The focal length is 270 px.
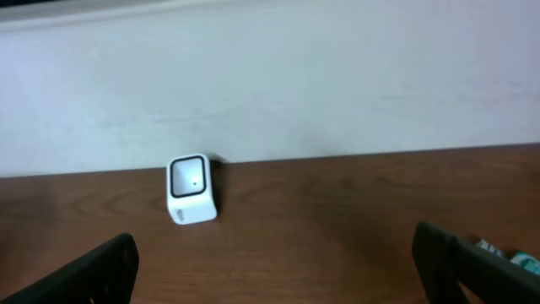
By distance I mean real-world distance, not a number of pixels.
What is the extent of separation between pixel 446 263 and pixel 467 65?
531 mm

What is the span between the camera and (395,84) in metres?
0.498

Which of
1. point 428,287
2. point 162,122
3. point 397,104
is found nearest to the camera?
point 428,287

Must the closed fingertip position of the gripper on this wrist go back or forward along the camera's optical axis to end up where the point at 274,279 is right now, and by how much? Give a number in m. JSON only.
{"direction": "forward", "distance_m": 0.368}

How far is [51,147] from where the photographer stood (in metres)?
0.632

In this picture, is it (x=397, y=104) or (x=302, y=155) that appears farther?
(x=302, y=155)

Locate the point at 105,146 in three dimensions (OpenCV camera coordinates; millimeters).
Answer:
(-373, -9, 625)

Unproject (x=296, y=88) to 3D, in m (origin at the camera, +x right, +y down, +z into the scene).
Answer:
(0.054, -0.115, 0.507)

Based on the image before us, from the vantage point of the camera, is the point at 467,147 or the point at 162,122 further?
the point at 467,147

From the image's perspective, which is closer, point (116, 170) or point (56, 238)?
point (56, 238)

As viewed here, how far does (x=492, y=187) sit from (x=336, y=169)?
30.6 centimetres

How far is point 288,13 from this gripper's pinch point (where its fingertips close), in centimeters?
40.5

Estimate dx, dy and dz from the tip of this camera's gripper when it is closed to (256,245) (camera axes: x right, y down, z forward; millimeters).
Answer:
(-21, 141, 415)

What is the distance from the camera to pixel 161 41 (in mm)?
449

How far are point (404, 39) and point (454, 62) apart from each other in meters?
0.108

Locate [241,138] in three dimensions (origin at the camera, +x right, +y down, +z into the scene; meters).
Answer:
(-0.056, -0.026, 0.602)

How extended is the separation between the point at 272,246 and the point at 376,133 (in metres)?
0.318

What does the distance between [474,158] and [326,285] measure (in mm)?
439

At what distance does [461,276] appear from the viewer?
0.228 ft

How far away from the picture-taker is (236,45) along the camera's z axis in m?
0.452

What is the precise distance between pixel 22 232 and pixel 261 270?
1.738ft

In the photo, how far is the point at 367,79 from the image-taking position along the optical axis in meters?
0.493

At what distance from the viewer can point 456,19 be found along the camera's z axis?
16.49 inches

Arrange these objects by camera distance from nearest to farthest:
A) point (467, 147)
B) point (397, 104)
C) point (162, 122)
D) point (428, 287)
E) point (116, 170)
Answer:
point (428, 287) < point (397, 104) < point (162, 122) < point (467, 147) < point (116, 170)

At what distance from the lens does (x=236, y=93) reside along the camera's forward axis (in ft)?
1.696

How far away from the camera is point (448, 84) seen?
0.500 metres

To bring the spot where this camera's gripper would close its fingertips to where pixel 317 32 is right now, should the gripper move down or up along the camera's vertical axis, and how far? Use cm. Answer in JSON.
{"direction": "up", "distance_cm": 22.3}
